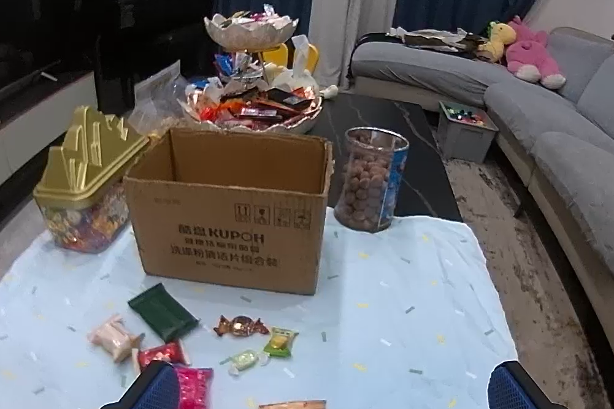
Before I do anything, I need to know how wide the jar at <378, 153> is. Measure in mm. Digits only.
87
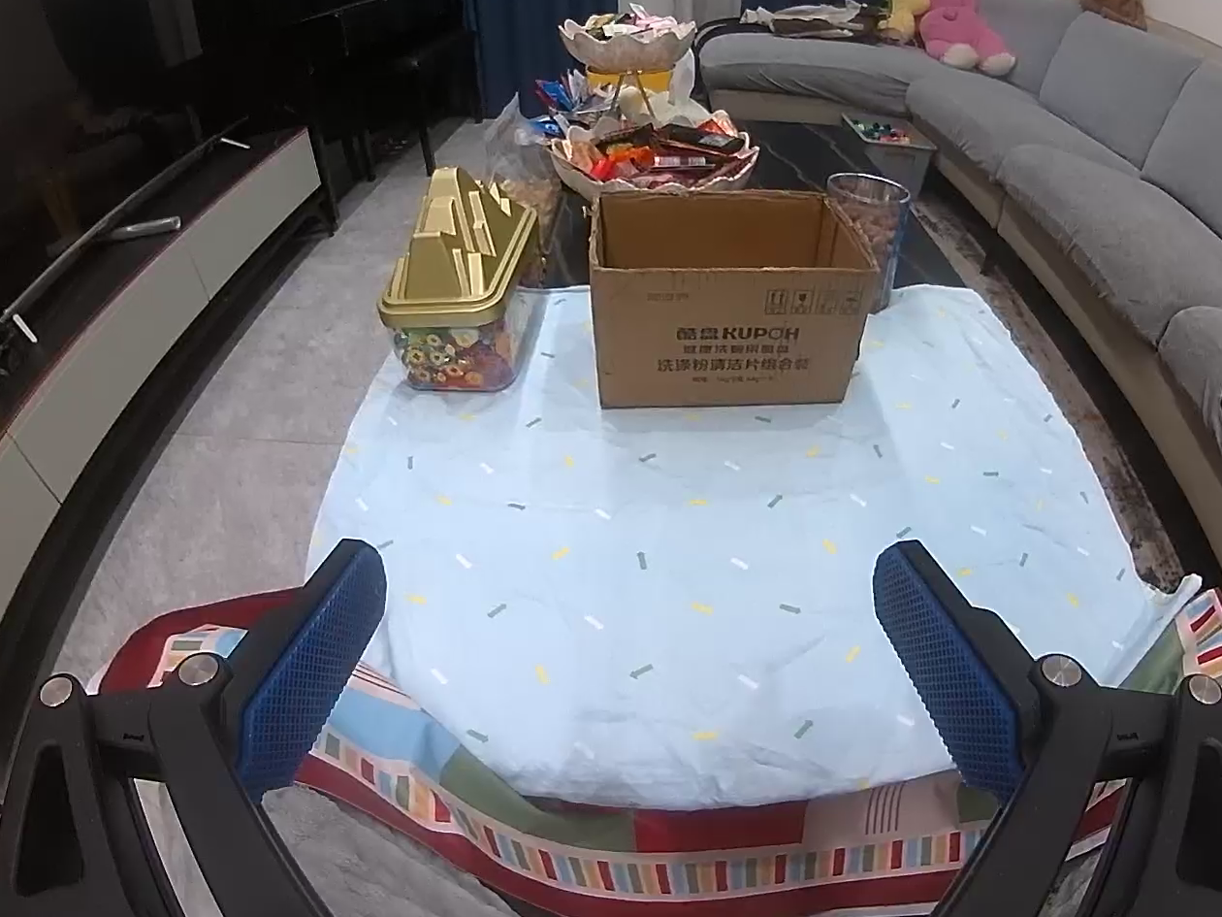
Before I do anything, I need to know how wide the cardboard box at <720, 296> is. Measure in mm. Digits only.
231
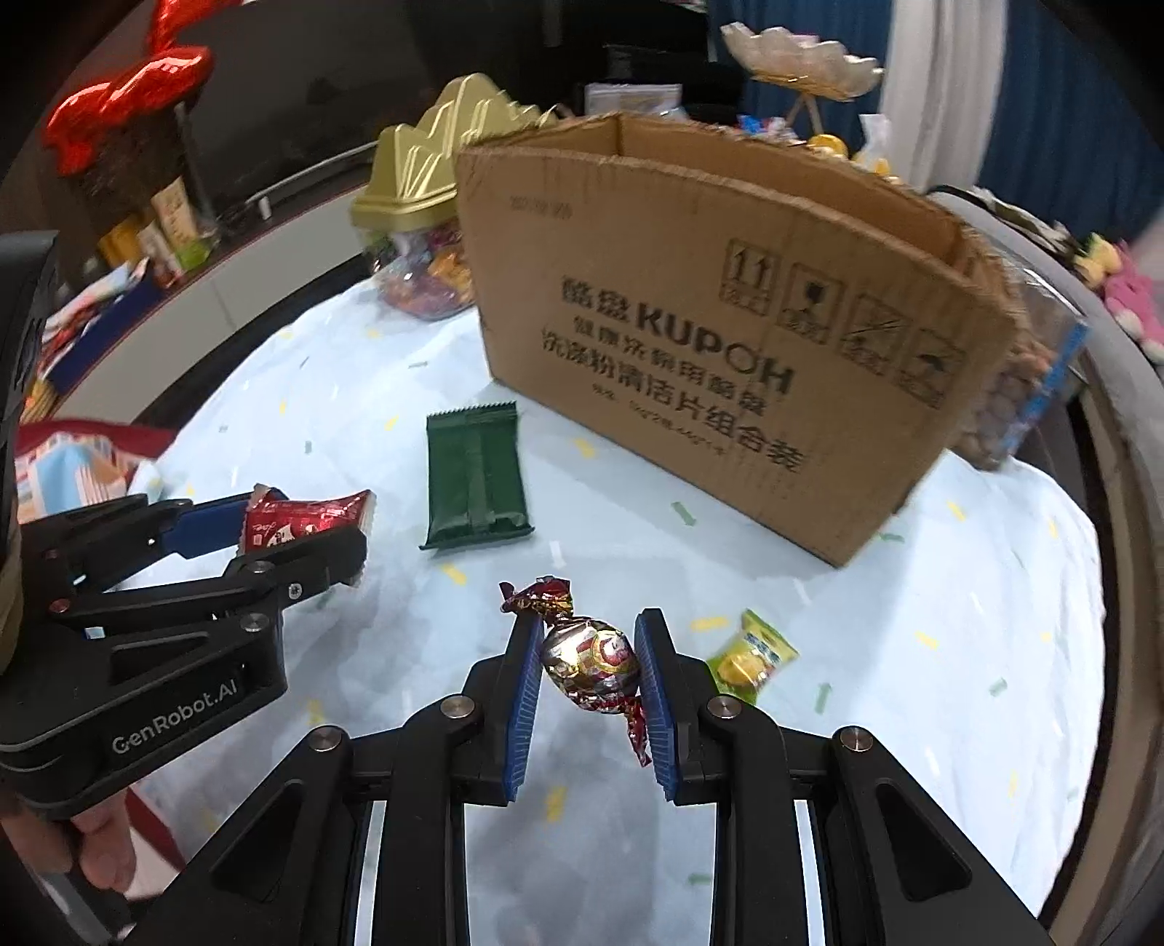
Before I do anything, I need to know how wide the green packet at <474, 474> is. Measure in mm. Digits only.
48
